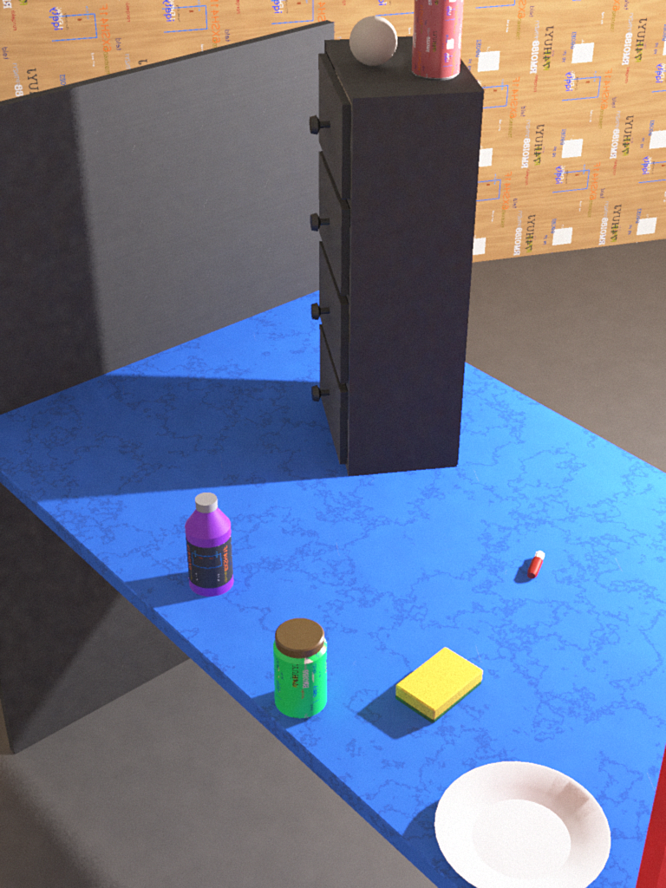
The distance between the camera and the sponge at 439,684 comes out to 1.67 metres.
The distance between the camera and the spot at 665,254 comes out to 4.49 metres.
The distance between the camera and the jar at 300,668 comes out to 1.60 metres.
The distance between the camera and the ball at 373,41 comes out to 1.80 metres.
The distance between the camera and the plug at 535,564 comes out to 1.89 metres.
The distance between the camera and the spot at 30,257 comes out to 2.13 metres.
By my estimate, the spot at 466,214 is 1.86 metres from the camera.
